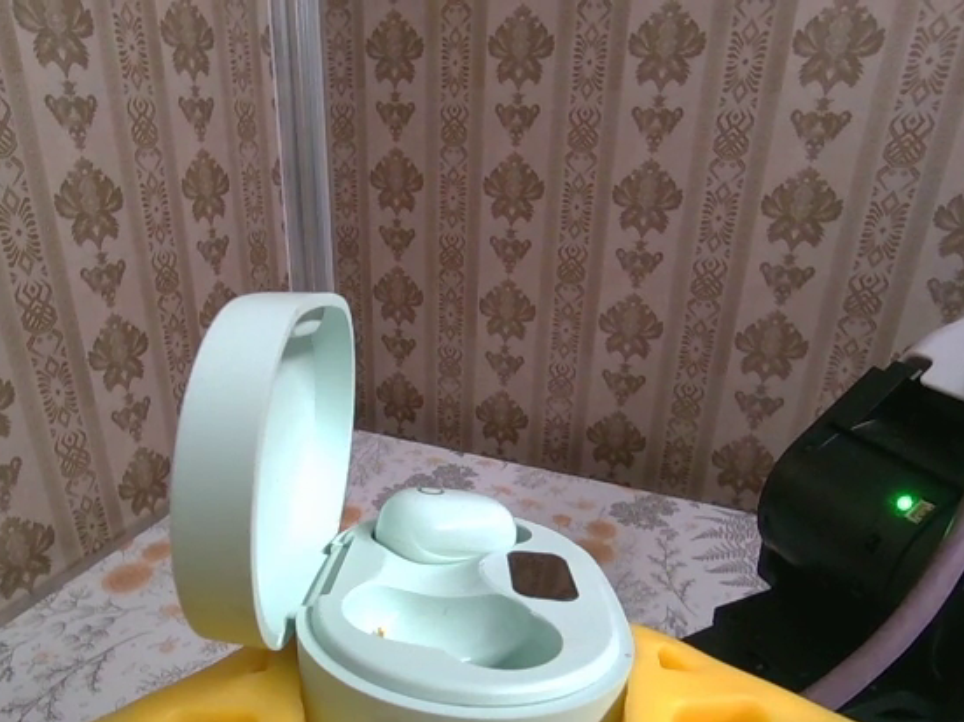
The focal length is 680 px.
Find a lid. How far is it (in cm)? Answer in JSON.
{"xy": [238, 520], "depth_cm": 6.0}
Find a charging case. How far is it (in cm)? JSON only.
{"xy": [464, 682], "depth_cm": 6.4}
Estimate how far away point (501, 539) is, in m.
0.098
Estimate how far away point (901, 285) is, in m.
0.617
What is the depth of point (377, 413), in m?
0.920
